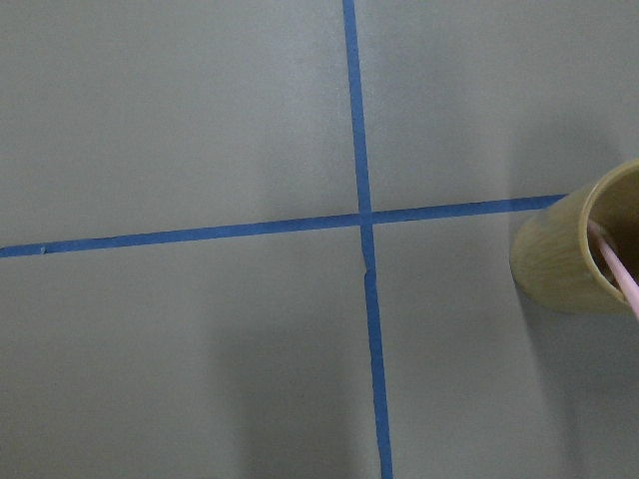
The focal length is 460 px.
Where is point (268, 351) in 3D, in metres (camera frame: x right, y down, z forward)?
(-0.043, 0.092, 0.374)

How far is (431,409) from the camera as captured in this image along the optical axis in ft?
1.16

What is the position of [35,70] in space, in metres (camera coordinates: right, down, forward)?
(-0.270, -0.159, 0.434)

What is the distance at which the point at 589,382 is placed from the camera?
1.120 ft

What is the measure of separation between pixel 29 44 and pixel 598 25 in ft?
1.67

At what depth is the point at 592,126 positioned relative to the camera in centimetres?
36.4

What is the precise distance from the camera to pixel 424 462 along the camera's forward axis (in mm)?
349

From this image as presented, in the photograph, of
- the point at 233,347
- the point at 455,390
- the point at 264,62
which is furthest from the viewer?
the point at 264,62

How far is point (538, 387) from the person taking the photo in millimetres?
345

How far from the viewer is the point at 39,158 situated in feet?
1.39

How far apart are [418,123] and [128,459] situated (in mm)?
366

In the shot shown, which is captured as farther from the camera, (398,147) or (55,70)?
(55,70)

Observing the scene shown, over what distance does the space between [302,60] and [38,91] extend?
0.25m

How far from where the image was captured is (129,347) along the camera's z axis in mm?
390

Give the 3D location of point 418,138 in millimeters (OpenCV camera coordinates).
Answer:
(81, -82, 381)

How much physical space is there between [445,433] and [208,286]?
0.724 feet

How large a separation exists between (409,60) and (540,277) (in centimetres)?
20.9

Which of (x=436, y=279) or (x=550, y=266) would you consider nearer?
(x=550, y=266)

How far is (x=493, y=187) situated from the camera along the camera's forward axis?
0.37 m

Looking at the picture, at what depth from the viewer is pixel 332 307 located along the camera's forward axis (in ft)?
1.22

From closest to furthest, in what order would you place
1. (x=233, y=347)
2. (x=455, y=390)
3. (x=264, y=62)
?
(x=455, y=390)
(x=233, y=347)
(x=264, y=62)

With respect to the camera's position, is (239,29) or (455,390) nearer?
(455,390)

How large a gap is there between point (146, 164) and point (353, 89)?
0.633 feet
